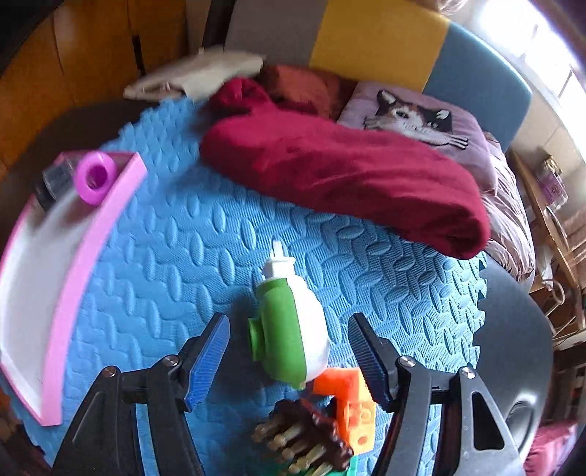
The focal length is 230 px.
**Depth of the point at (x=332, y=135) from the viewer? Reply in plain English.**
The point at (x=332, y=135) appears at a camera distance of 23.2 cm.

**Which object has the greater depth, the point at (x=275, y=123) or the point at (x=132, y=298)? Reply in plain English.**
Comparing how far the point at (x=275, y=123) and the point at (x=132, y=298) are from the camera, the farther is the point at (x=275, y=123).

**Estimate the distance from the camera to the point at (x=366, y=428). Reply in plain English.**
The point at (x=366, y=428) appears at a camera distance of 10.0 cm.

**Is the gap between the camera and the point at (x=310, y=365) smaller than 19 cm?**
Yes

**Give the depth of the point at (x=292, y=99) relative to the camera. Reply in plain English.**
The point at (x=292, y=99) lies at roughly 35.3 cm from the camera.

